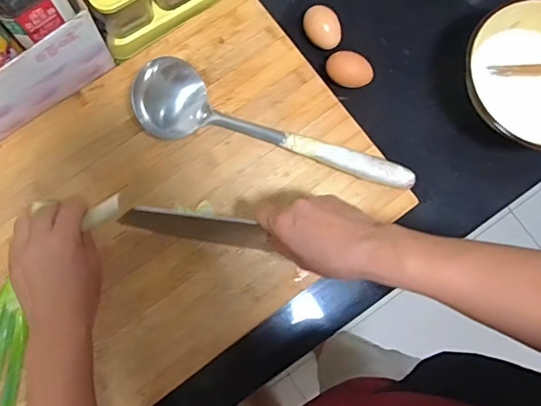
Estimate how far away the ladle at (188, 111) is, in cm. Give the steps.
Edge pixels: (149, 62), (410, 189)
True size ≈ 32.8 cm
Size in the image = √((410 − 149)² + (189 − 62)²) = 290 px
Focal length ≈ 470 px
Distance = focal length × true size / size in the image = 470 × 32.8 / 290 = 53.2 cm
